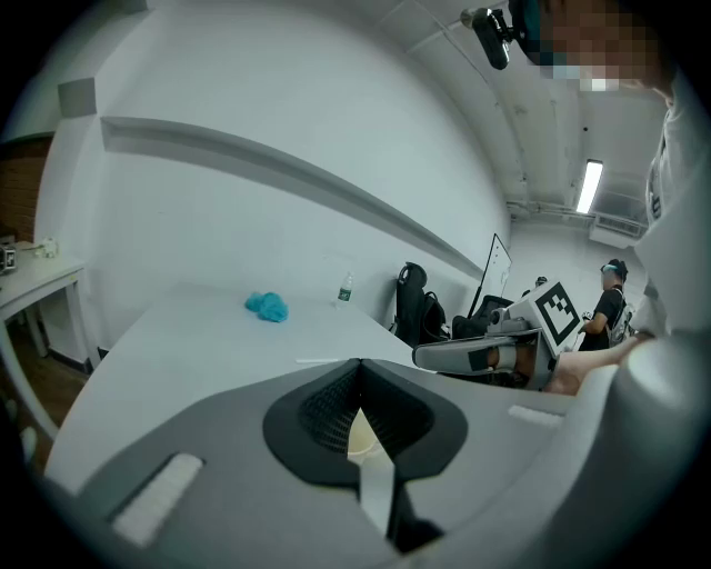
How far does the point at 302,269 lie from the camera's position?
1.051 m

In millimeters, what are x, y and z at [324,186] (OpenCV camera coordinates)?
(-205, -612, 966)

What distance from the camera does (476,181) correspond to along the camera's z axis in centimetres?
177.3

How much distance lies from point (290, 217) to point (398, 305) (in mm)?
1116

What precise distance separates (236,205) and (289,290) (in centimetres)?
59.4

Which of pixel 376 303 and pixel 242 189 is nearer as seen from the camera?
pixel 242 189

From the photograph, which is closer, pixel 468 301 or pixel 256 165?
pixel 256 165

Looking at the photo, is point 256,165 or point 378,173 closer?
point 256,165

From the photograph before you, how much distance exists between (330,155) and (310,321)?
2.906 feet

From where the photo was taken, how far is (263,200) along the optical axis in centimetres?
81.1

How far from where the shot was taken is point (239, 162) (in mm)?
673

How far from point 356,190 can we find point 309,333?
2.930 feet

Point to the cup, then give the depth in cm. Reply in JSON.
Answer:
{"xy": [362, 437], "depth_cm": 26.3}

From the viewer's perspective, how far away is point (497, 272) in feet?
5.803

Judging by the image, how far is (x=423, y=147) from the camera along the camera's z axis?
1.148 m

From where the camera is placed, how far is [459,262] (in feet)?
7.089

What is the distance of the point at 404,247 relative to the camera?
149.3 cm

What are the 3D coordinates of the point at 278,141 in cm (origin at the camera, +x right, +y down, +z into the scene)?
(-38.8, -69.4, 63.5)
